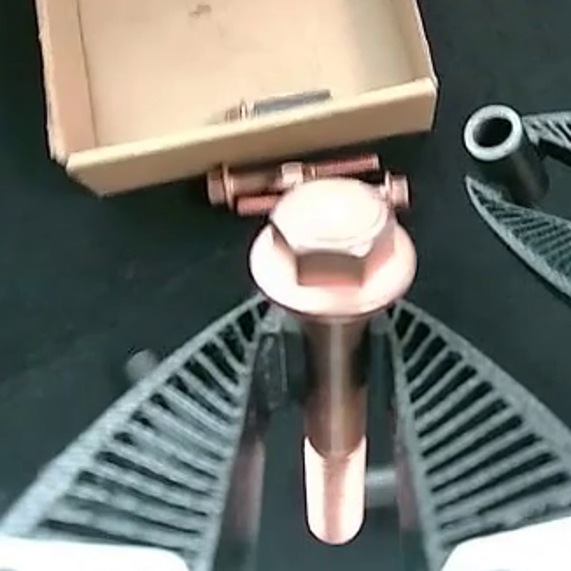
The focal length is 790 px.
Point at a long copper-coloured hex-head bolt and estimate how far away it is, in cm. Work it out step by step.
Position in the image: (226, 186)
Endpoints: (206, 187), (374, 172)
Size in pixels = √((374 − 206)² + (187 − 172)²) = 169 px
Actual size ≈ 7.5 cm
Distance = focal length × actual size / size in pixels = 790 × 7.5 / 169 = 35.1 cm
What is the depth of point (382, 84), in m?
0.379
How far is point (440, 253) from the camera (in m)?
0.350
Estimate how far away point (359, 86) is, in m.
0.378
